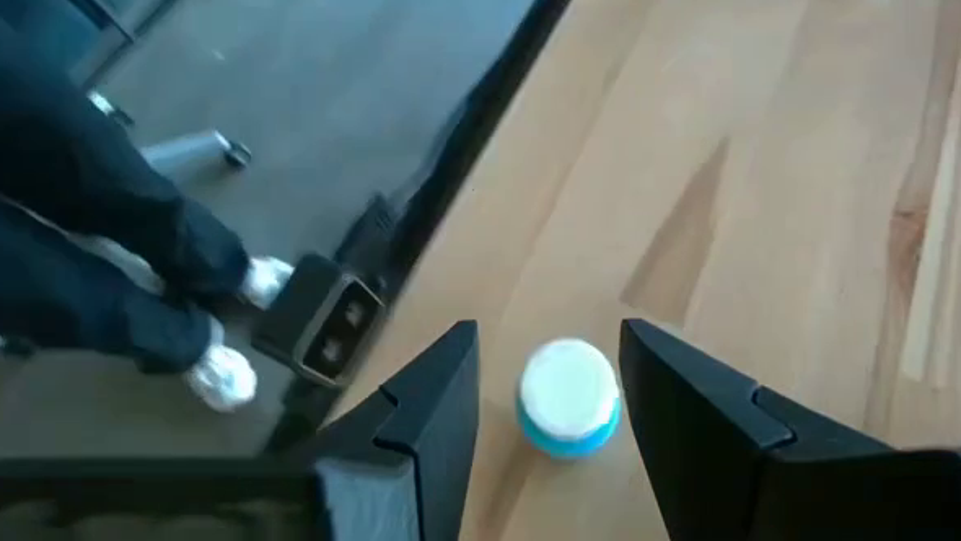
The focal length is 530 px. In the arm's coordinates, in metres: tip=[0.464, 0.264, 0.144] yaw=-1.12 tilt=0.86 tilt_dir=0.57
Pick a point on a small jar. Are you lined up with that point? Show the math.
Small jar: at (570, 395)
Where the gripper would land if it went straight down: (568, 388)
Gap right in the picture ~ 0.001 m
Gap up in the picture ~ -0.002 m
Picture right, in the arm's axes = (cos(yaw), sin(yaw)) = (cos(-1.12), sin(-1.12)) = (0.436, -0.900)
Picture up, in the arm's axes = (-sin(yaw), cos(yaw)) = (0.900, 0.436)
Move = gap right * picture right + gap up * picture up = 0.001 * (0.436, -0.900) + (-0.002) * (0.900, 0.436) = (-0.001, -0.002) m
New position = tip + move = (0.464, 0.264) + (-0.001, -0.002) = (0.463, 0.262) m
Length of the move = sqrt((-0.001)**2 + (-0.002)**2) = 0.002 m
Lined up (within 0.02 m)? 0.002 < 0.02, so yes
